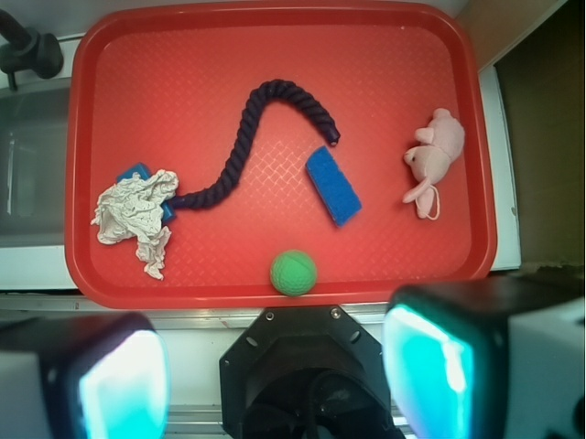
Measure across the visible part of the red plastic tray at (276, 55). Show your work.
Actual span ≈ 41.0 cm
Edges: (66, 160), (487, 145)
Apparent span = √((487 - 66)² + (160 - 145)²) = 421 px
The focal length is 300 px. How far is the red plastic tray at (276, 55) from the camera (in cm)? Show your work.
Depth = focal length × actual span / apparent span = 300 × 41.0 / 421 = 29.2 cm
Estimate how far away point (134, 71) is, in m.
0.30
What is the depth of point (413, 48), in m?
0.30
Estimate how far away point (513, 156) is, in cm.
29.9
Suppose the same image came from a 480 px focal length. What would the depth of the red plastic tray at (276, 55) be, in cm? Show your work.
Depth = focal length × actual span / apparent span = 480 × 41.0 / 421 = 46.7 cm
